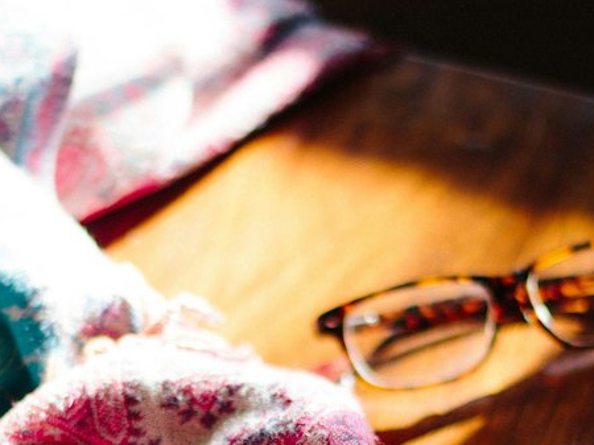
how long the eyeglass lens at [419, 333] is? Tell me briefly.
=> Estimated 5.7 centimetres.
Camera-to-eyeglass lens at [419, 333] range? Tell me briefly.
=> Roughly 67.2 centimetres from the viewpoint.
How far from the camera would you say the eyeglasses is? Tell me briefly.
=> Estimated at 68.0 centimetres.
